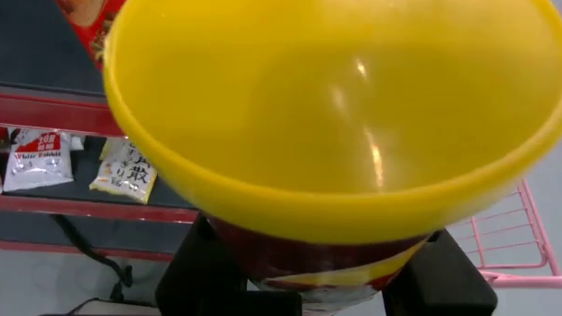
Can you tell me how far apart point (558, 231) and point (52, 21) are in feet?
6.249

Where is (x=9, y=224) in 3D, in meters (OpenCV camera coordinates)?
(-0.897, 0.221, 1.006)

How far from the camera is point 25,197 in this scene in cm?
66.6

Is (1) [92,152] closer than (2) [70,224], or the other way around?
(1) [92,152]

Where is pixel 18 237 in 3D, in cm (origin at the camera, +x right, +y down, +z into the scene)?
(-86.1, 25.9, 99.5)

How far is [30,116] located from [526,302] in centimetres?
169.0

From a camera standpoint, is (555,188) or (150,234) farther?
(555,188)

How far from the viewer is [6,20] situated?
0.341 m

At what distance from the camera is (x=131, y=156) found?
696 mm

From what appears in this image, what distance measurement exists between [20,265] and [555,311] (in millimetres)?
2038

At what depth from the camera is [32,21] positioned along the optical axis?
34.5cm

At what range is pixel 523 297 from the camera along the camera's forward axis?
48.71 inches

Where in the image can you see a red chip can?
(330, 115)

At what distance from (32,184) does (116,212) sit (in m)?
0.184

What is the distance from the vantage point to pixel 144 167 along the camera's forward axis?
0.692 metres

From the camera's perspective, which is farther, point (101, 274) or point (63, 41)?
point (101, 274)

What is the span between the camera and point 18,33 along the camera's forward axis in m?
0.335

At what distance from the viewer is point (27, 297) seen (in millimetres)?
987
